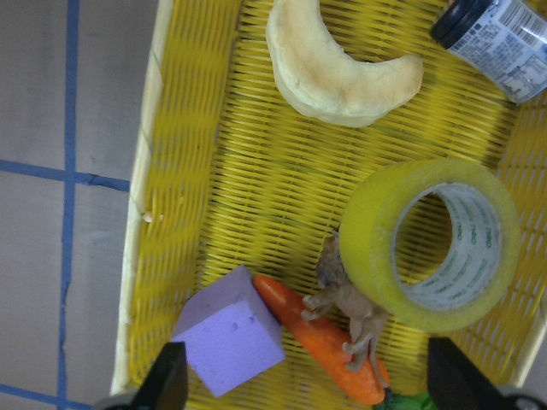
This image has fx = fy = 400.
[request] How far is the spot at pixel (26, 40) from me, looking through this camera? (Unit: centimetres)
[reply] 32.1 centimetres.
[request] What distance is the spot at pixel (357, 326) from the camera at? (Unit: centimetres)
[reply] 31.1 centimetres.
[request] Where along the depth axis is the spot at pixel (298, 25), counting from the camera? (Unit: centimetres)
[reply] 25.5 centimetres.
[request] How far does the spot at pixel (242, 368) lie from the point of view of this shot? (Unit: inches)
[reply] 11.2 inches.
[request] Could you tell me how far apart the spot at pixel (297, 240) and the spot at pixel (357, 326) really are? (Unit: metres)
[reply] 0.083 metres.
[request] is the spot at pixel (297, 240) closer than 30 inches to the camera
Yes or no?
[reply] Yes.
